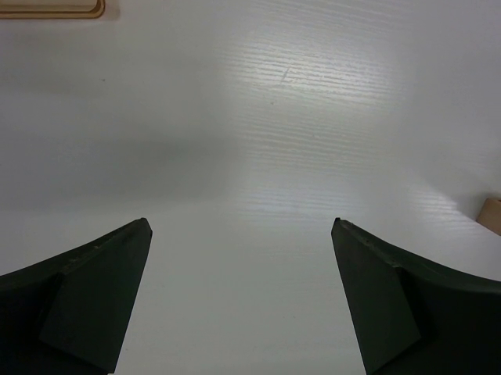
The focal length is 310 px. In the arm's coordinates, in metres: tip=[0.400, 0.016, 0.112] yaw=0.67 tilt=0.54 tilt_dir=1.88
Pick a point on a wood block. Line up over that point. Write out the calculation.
Wood block: at (488, 212)
Spot straight below the gripper: (217, 165)
Offset right in the picture ≈ 0.282 m
Offset up in the picture ≈ -0.073 m
Picture right, in the arm's axes = (cos(yaw), sin(yaw)) = (cos(0.67), sin(0.67)) = (0.784, 0.621)
Picture up, in the arm's axes = (-sin(yaw), cos(yaw)) = (-0.621, 0.784)
Move = offset right × picture right + offset up × picture up = 0.282 × (0.784, 0.621) + (-0.073) × (-0.621, 0.784) = (0.266, 0.118) m
New position = tip + move = (0.400, 0.016) + (0.266, 0.118) = (0.666, 0.134) m
Distance to move = √(0.266² + 0.118²) = 0.291 m
Lined up before the move (within 0.02 m)? 0.291 ≥ 0.02, so no
